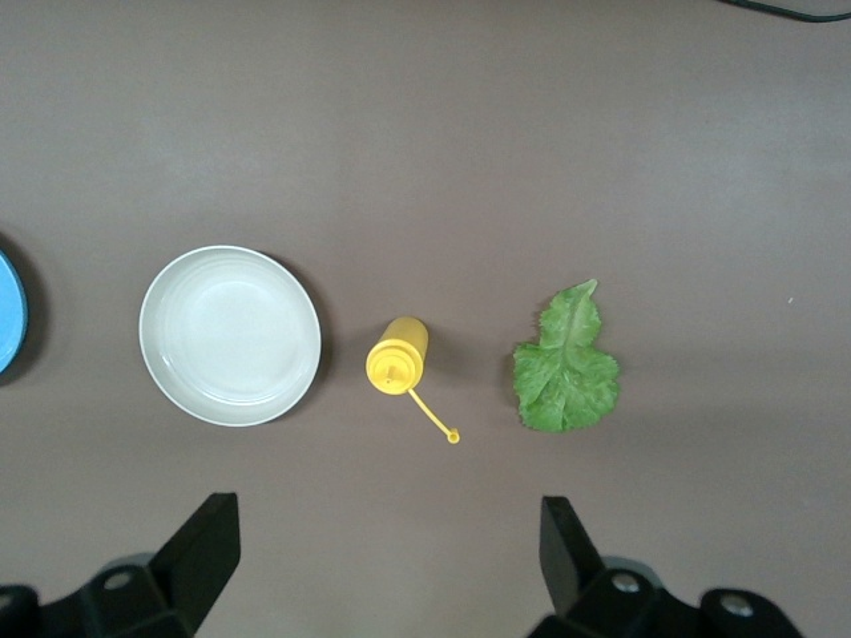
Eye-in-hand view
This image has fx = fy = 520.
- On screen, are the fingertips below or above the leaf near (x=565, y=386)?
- In the image, the fingertips are below the leaf near (x=565, y=386).
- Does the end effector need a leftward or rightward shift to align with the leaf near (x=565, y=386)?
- Right for the leaf near (x=565, y=386).
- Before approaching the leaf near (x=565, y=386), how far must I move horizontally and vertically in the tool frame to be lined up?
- You'd move 15.9 centimetres right and 5.3 centimetres down.
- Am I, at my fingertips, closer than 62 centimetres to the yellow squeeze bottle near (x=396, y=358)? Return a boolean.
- True
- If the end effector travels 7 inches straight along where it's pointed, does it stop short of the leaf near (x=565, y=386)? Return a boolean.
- True
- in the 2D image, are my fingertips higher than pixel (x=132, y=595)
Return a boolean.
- True.
